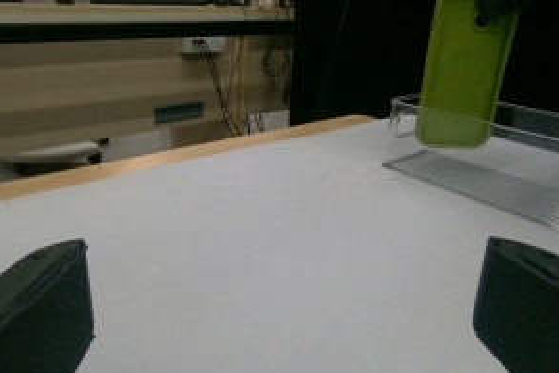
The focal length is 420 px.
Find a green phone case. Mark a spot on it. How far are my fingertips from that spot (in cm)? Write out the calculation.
Where the fingertips would meet: pixel (272, 258), depth ≈ 11.4 cm
Green phone case: pixel (469, 45), depth ≈ 41.5 cm
Ahead = object depth - fingertip depth = 41.5 - 11.4 = 30.1 cm
Right of the fingertips ≈ 22.4 cm
Down from the fingertips ≈ -19.3 cm
Straight-line distance = √(ahead² + right² + down²) = √(30.1² + 22.4² + (-19.3)²) = 42.2 cm
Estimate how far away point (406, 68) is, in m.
1.170
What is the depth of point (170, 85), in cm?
151.6
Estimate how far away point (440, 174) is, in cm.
41.8
